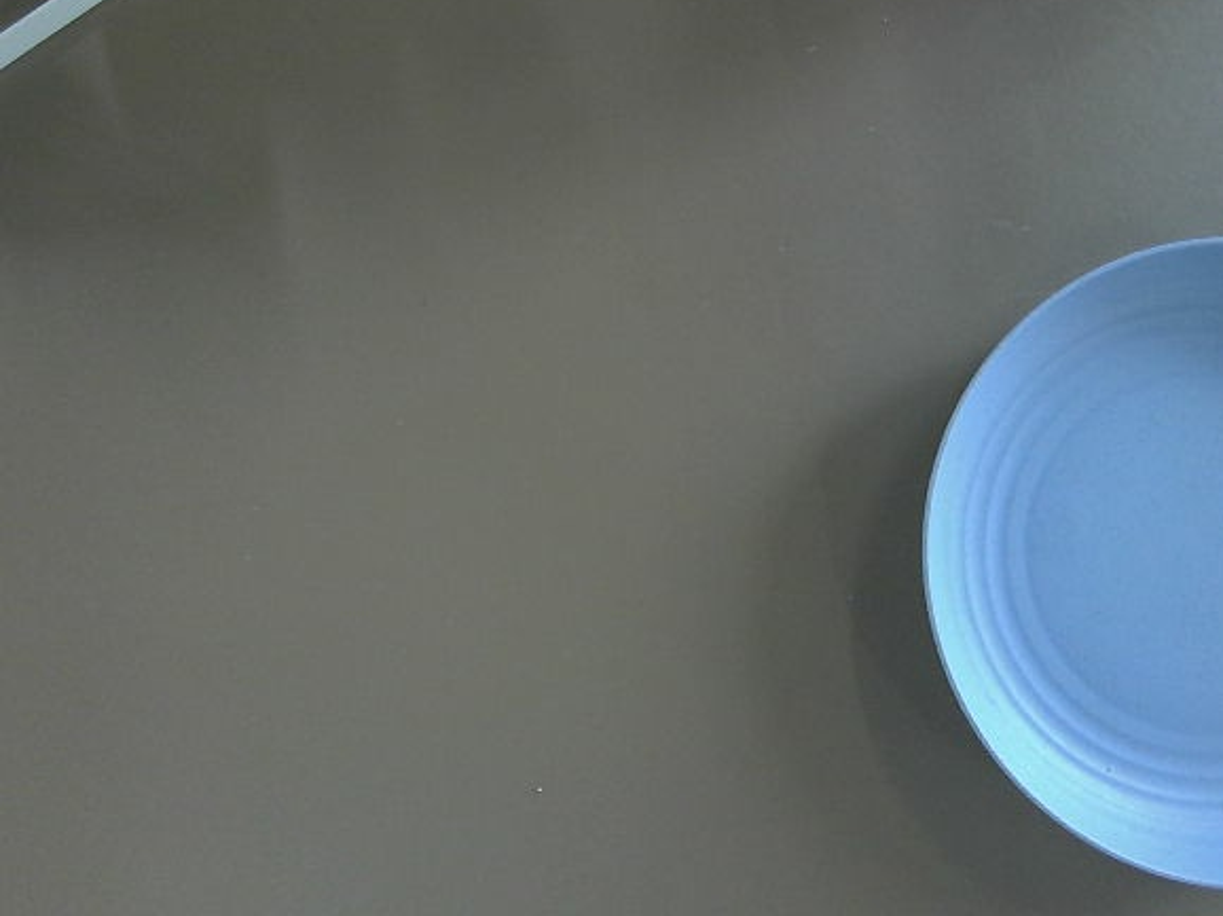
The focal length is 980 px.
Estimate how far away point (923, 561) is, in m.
0.348
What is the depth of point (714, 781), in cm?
36.2
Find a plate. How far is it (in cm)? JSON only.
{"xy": [1139, 502], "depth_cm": 36.7}
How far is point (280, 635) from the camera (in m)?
0.367
